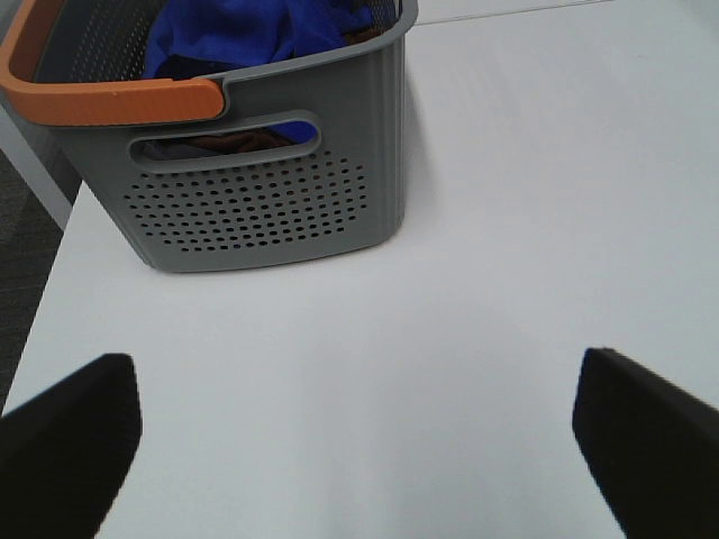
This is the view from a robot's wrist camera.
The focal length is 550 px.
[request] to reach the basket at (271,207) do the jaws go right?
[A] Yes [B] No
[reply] B
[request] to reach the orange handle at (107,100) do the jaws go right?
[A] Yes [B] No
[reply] B
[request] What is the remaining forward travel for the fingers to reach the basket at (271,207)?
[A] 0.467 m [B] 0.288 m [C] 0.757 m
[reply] B
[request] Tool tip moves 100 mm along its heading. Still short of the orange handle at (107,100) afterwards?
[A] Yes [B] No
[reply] A
